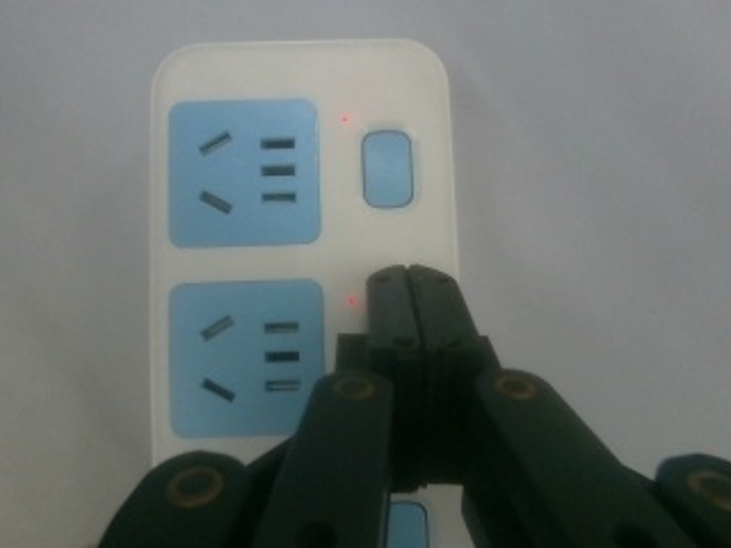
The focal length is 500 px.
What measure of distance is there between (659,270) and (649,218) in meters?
0.016

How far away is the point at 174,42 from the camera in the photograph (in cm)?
14.5

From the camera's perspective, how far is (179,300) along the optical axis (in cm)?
11.1

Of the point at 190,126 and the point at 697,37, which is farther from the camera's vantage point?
the point at 697,37

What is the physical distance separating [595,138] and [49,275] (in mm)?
163

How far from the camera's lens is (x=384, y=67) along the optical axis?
117 millimetres

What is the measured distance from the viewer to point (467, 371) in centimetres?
7.7

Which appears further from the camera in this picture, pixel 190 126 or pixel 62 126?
pixel 62 126

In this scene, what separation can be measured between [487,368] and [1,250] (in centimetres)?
13.9

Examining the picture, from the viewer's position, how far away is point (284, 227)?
0.369 feet

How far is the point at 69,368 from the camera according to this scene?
138 mm

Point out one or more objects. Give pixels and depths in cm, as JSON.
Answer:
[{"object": "power strip", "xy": [225, 69], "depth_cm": 11.6}, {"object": "red light", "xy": [352, 300], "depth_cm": 11.2}]

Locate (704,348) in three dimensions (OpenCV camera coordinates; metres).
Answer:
(0.098, 0.022, 0.143)

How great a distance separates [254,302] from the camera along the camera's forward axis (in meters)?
0.111

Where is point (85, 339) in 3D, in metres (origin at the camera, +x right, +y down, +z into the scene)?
(-0.079, 0.018, 0.139)

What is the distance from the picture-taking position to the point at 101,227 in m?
0.141

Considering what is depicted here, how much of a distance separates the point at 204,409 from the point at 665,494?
3.46 inches
